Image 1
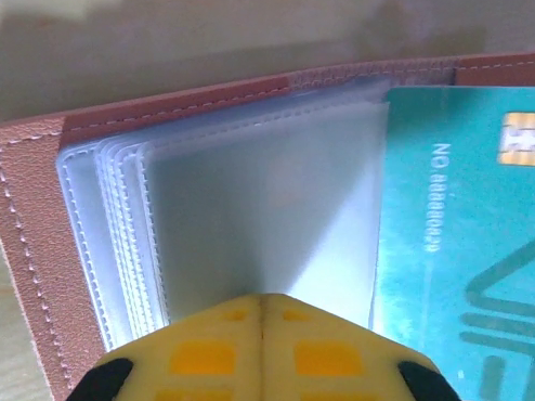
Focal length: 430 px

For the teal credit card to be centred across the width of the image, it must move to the left.
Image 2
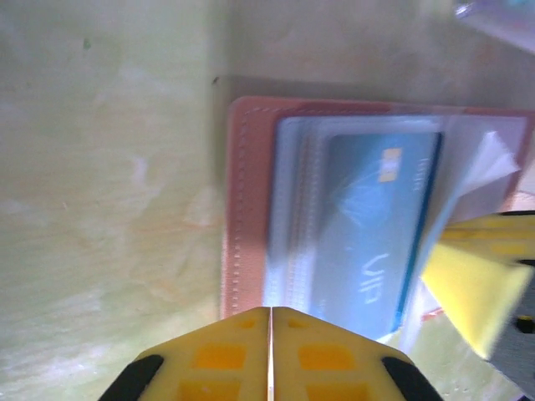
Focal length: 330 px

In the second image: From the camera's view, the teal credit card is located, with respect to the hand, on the right.
